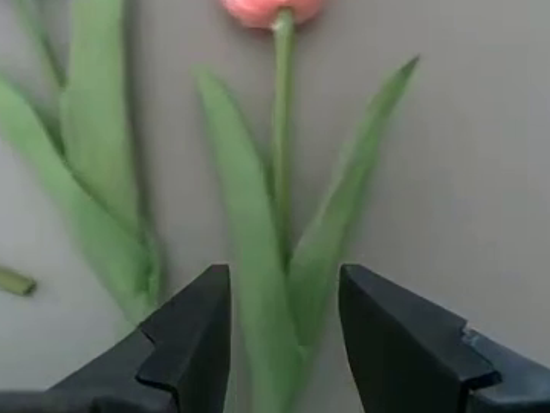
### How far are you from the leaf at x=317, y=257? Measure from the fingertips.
The gap is 2.3cm.

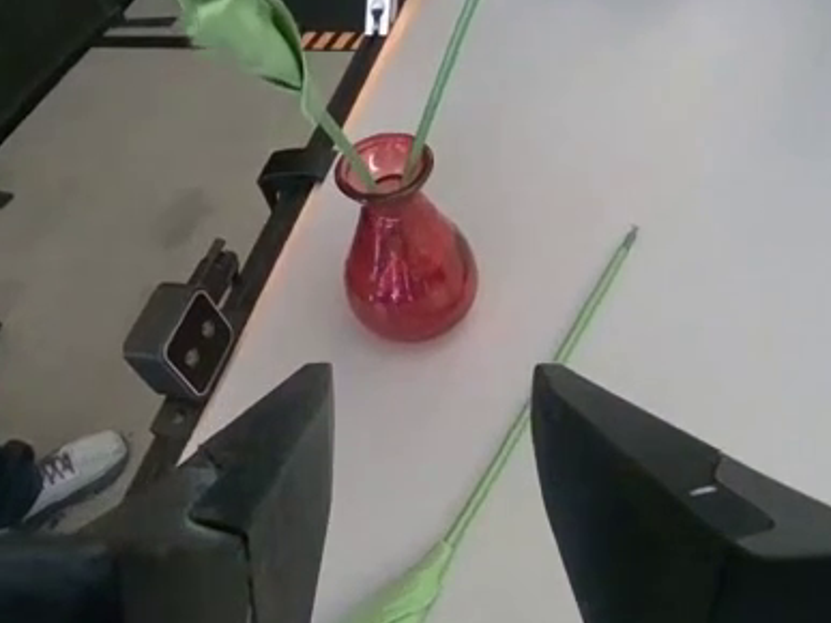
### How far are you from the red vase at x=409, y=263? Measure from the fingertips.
The gap is 22.5cm.

